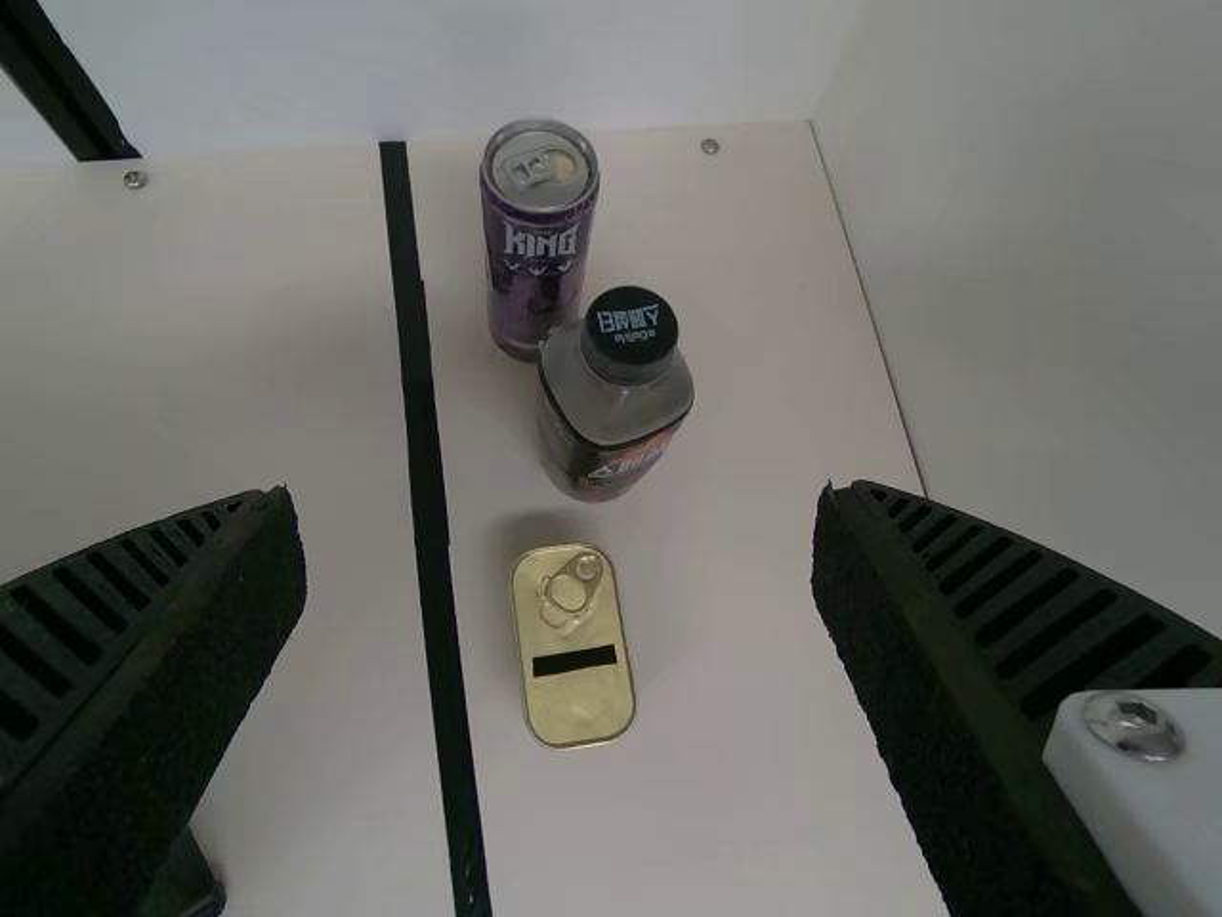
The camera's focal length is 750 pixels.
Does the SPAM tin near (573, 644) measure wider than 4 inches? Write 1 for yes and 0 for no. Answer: 0
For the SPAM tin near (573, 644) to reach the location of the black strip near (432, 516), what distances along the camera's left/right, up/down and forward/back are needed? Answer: Left: 3.4 inches, then up: 2.4 inches, then forward: 2.3 inches.
